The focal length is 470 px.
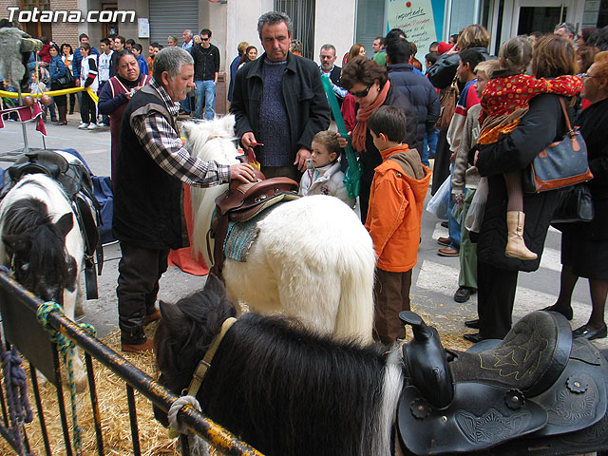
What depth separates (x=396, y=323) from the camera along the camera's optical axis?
10.6 feet

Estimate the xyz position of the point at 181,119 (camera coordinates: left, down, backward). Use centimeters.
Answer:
(332, -296, -1280)

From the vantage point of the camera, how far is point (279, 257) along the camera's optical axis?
2.44 meters

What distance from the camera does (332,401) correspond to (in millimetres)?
1338

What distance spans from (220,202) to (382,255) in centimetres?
110

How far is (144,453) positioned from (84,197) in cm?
185

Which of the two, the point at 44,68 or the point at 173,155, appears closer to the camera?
the point at 173,155

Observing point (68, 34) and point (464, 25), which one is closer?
point (464, 25)

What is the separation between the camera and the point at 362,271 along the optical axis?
2.35 metres

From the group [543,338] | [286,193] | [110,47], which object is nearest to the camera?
[543,338]

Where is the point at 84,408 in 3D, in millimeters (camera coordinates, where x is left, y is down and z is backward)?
(1284, 1051, -2750)

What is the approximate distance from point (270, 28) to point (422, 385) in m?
3.13

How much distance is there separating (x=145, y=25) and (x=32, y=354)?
1637 centimetres

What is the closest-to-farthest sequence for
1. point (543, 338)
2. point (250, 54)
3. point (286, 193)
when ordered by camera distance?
point (543, 338), point (286, 193), point (250, 54)

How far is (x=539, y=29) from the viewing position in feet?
36.6

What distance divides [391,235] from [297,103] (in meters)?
1.56

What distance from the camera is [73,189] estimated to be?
329cm

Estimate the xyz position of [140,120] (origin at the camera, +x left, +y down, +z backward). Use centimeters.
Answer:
(96, -63, -276)

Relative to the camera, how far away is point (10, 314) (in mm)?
1932

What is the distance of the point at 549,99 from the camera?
268 centimetres

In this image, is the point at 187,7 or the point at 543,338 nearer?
the point at 543,338

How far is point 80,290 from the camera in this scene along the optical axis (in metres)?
3.49

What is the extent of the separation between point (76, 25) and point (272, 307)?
18190mm
